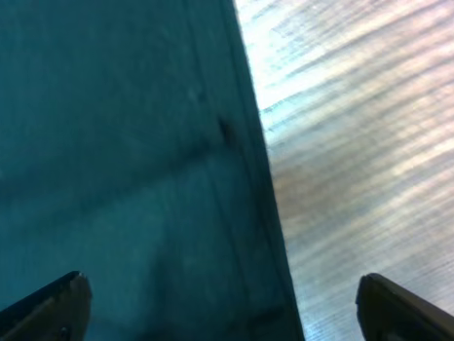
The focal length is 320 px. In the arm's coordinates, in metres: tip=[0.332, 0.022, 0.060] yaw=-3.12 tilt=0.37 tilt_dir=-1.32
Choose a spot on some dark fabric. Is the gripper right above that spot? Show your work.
Dark fabric: pixel (93, 169)
Where the gripper would land: (234, 234)
Gap right in the picture ≈ -0.075 m
Gap up in the picture ≈ 0.033 m
Picture right, in the arm's axes = (cos(yaw), sin(yaw)) = (cos(-3.12), sin(-3.12)) = (-1.000, -0.022)
Picture up, in the arm's axes = (-sin(yaw), cos(yaw)) = (0.022, -1.000)
Move = gap right × picture right + gap up × picture up = -0.075 × (-1.000, -0.022) + 0.033 × (0.022, -1.000) = (0.076, -0.031) m
New position = tip + move = (0.332, 0.022) + (0.076, -0.031) = (0.408, -0.009) m
Distance to move = √(0.076² + (-0.031)²) = 0.082 m
Lined up (within 0.02 m)? 0.082 ≥ 0.02, so no
